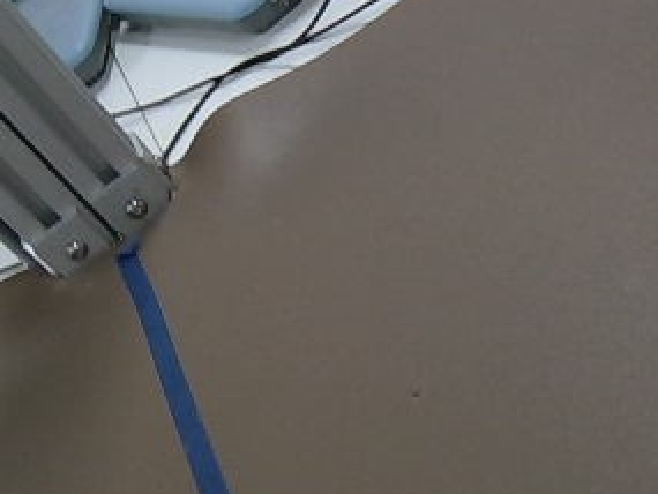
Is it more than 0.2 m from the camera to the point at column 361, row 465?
yes
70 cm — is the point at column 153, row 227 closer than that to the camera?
yes
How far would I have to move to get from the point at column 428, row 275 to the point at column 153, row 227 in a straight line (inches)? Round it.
6 in
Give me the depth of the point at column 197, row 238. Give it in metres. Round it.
0.45 m
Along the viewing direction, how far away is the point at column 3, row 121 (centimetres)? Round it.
44 cm
